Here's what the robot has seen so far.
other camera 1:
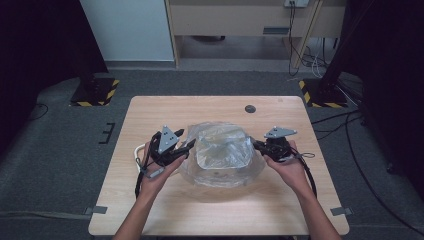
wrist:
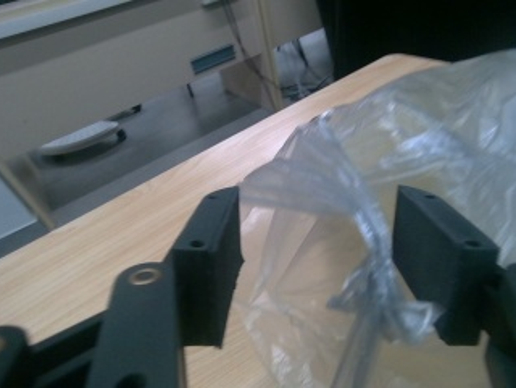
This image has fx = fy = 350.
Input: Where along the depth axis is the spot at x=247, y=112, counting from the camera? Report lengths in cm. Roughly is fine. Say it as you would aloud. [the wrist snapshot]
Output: one hundred eighty-six centimetres
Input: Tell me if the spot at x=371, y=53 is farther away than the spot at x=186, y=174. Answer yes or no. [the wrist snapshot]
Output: yes
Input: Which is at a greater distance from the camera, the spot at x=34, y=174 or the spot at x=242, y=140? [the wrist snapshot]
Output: the spot at x=34, y=174
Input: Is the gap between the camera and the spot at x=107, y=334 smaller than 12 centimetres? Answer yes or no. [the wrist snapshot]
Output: yes
